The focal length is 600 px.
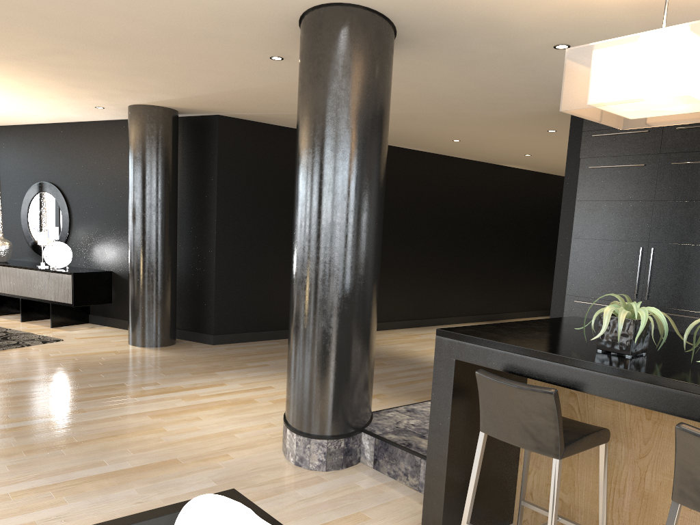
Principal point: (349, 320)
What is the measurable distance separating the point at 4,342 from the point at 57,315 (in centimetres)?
119

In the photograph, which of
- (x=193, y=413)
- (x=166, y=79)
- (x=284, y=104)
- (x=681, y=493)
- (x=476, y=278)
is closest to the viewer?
(x=681, y=493)

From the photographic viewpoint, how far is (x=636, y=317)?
2254mm

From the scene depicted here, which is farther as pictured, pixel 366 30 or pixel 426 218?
pixel 426 218

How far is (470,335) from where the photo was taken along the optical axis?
264 centimetres

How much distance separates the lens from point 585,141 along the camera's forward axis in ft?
17.8

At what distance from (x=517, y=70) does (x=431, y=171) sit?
4881 mm

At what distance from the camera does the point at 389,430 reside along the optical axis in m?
3.92

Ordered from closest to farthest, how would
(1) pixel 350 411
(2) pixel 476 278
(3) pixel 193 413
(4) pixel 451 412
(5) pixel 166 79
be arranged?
(4) pixel 451 412, (1) pixel 350 411, (3) pixel 193 413, (5) pixel 166 79, (2) pixel 476 278

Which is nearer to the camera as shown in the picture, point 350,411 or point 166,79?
point 350,411

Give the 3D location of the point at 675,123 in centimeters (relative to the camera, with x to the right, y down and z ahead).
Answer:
(147, -89, 272)

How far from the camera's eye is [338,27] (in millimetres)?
3381

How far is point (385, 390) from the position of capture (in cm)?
574

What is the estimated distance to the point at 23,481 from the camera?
3.39m

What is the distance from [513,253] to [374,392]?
249 inches

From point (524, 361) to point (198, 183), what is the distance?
5.77 m

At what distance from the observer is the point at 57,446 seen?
393cm

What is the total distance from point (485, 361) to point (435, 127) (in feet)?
17.0

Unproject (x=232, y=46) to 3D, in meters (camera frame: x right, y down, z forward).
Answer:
(-0.84, -1.95, 4.28)

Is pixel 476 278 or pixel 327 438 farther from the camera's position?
pixel 476 278

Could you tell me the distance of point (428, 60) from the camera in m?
4.37

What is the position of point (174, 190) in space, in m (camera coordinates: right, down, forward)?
(-2.04, -1.51, 7.02)

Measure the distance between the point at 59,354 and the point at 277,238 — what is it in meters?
2.91
